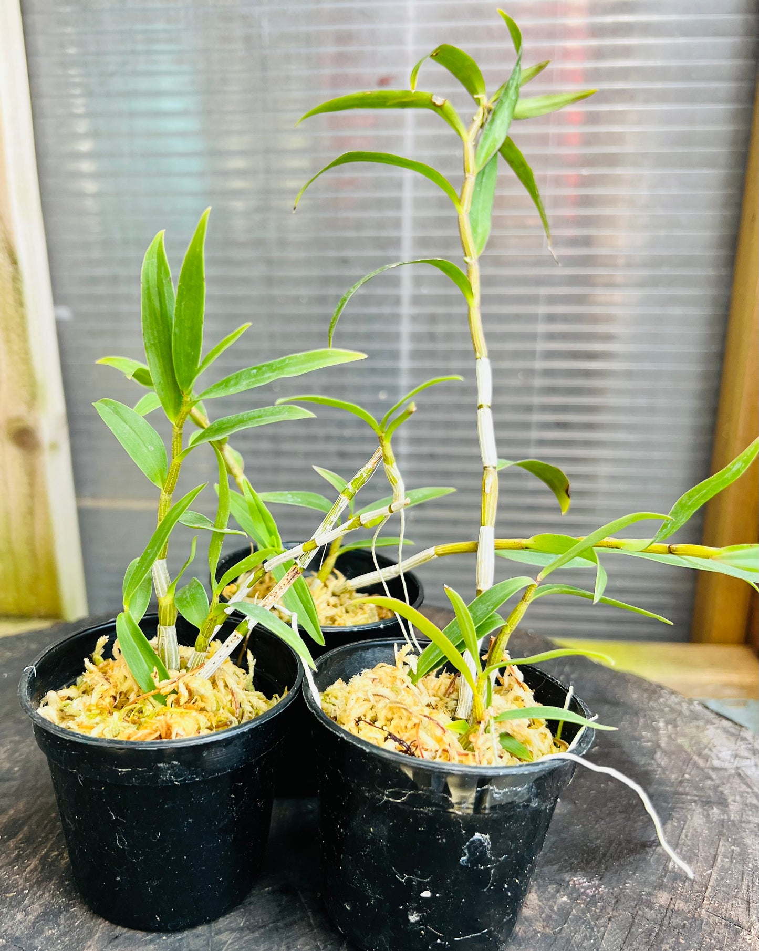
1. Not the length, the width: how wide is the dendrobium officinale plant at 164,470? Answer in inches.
Approx. 3.1 inches.
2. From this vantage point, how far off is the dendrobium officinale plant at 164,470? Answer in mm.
Approx. 305 millimetres.
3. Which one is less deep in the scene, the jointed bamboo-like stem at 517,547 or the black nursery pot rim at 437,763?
The black nursery pot rim.
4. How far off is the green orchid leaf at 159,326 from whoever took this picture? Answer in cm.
Approx. 28.1 centimetres.
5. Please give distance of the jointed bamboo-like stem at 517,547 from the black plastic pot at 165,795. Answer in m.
Approx. 0.141 metres.
